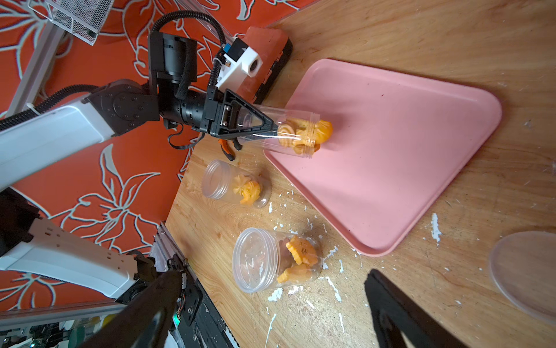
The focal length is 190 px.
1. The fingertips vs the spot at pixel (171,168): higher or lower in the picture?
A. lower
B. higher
A.
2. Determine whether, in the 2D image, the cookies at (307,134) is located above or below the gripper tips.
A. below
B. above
B.
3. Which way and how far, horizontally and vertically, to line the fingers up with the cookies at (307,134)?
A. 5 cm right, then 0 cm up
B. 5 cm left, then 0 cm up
A.
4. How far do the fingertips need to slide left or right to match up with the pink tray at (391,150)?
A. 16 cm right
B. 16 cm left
A.
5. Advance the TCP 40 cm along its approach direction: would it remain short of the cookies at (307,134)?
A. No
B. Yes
A.
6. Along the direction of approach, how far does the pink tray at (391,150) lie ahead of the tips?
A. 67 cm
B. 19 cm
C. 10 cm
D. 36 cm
B.
